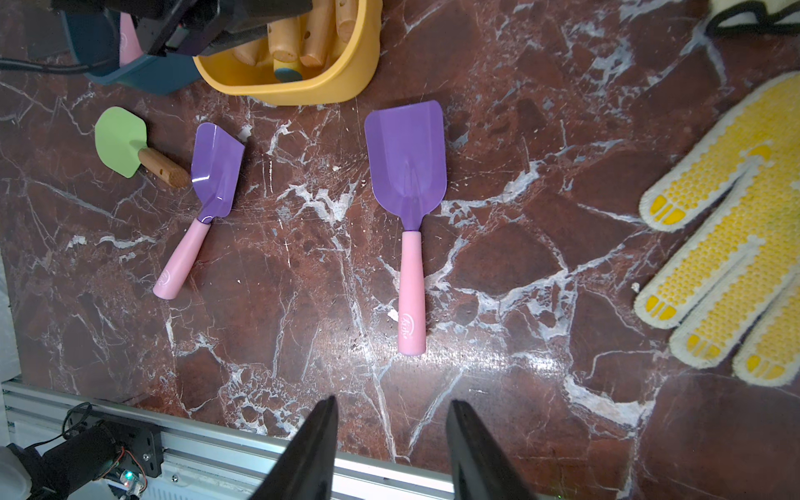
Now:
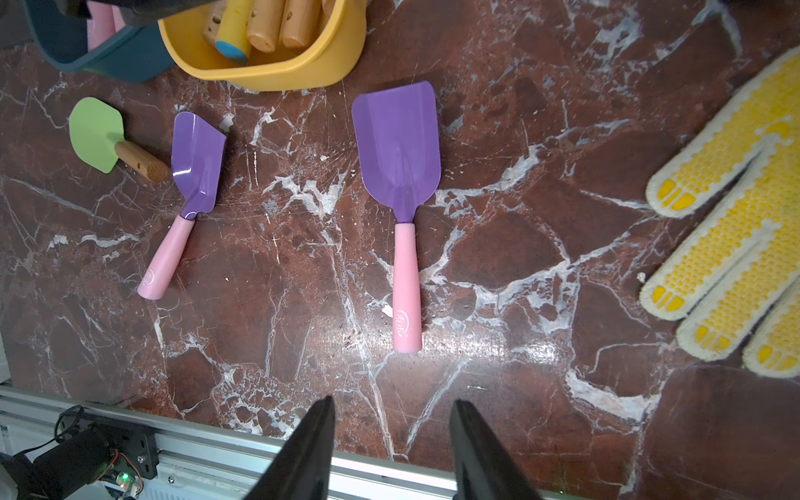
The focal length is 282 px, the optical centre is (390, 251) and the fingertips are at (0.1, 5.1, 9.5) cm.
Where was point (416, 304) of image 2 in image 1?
[421, 308]
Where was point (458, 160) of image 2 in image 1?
[463, 173]
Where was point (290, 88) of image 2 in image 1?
[307, 103]
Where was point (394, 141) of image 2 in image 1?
[403, 154]
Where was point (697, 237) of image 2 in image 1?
[688, 250]
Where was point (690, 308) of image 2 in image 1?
[682, 318]
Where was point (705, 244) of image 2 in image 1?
[695, 257]
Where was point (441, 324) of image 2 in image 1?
[444, 329]
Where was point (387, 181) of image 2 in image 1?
[395, 191]
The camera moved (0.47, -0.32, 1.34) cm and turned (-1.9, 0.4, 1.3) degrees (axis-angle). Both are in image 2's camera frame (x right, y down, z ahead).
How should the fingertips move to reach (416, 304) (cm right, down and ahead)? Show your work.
In image 1: (421, 308)
Lens distortion: small
Without the rotation = (421, 308) rotated by (1.9, -0.4, -1.3) degrees = (420, 298)
Parallax in y = 298 - 304 = -6 px, too small to triangulate
Estimated depth ≈ 23.7 cm
Right of the camera ≈ 2.1 cm
Down from the camera ≈ 4.1 cm
From the fingertips = (right, down, depth) - fingertips = (2.1, 4.1, 23.7) - (0.1, 5.1, 9.5) = (2.0, -1.0, 14.2) cm
If I closed now, would that point be between the fingertips? no
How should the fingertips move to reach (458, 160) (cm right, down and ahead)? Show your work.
In image 1: (463, 173)
Lens distortion: small
Without the rotation = (463, 173) rotated by (1.9, -0.4, -1.3) degrees = (460, 161)
Parallax in x = 460 - 458 = 2 px, too small to triangulate
Estimated depth ≈ 23.5 cm
Right of the camera ≈ 5.7 cm
Down from the camera ≈ -7.1 cm
From the fingertips = (right, down, depth) - fingertips = (5.7, -7.1, 23.5) - (0.1, 5.1, 9.5) = (5.6, -12.2, 14.0) cm
If I closed now, would that point be between the fingertips? no
